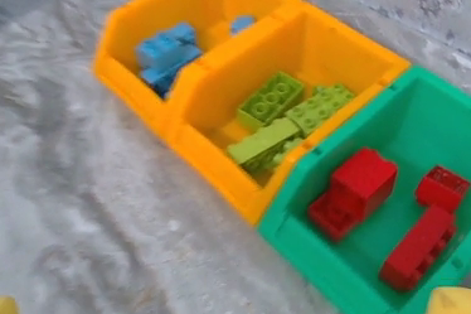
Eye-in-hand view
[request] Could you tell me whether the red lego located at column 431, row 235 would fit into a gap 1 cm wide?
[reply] No
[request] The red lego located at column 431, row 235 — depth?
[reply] Approx. 35.3 cm
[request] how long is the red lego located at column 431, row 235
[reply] Approx. 6.9 cm
